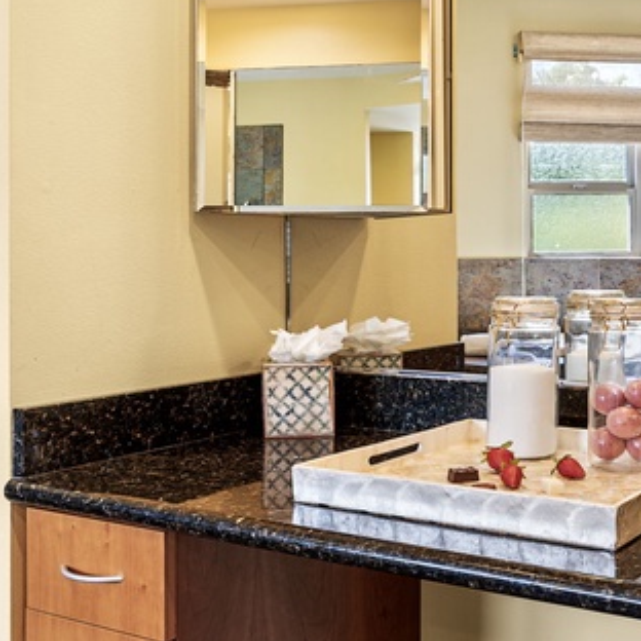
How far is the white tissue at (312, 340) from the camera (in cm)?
197.3
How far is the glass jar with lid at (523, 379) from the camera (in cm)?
166.1
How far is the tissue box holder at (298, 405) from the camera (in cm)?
198.4
